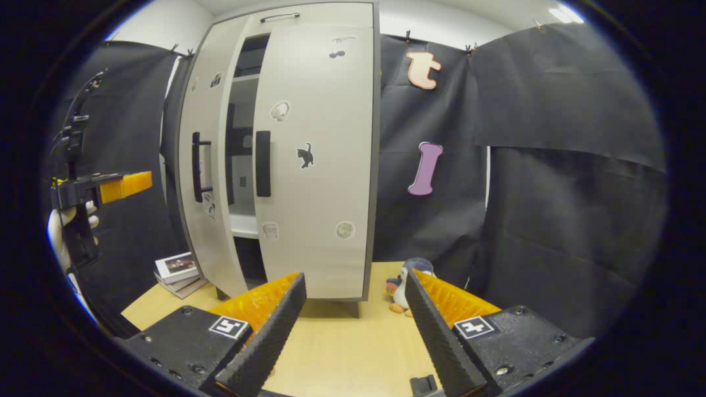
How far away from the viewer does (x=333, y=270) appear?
1.436ft

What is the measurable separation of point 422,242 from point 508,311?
102.1cm

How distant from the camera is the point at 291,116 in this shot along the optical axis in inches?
13.69

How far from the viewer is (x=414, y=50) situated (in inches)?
30.54

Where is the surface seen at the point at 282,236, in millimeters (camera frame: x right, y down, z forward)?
(-145, 89, 408)

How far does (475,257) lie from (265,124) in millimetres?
1230

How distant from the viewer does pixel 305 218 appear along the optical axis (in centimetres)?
40.2

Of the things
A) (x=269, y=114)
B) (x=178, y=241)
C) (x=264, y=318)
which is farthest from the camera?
(x=178, y=241)

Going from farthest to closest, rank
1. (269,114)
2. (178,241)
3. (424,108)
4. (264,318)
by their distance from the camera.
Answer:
1. (424,108)
2. (178,241)
3. (269,114)
4. (264,318)

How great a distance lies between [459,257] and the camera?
40.68 inches

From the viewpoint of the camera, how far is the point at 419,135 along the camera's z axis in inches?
35.04

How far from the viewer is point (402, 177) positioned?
3.097ft

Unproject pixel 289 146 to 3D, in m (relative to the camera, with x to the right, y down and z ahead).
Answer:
(-0.117, -0.108, 0.363)

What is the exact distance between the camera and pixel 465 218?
98.6 cm

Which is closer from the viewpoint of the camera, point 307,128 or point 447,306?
point 447,306

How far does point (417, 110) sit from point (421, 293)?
95.5 centimetres

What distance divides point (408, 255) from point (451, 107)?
2.890 feet

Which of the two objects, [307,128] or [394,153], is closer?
[307,128]

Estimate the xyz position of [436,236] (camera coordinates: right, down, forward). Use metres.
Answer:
(0.434, 0.227, 1.020)

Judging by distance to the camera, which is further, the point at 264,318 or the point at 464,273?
the point at 464,273

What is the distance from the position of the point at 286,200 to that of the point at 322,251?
0.463 ft

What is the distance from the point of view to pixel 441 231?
3.322 feet

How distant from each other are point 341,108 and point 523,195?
2.976 feet
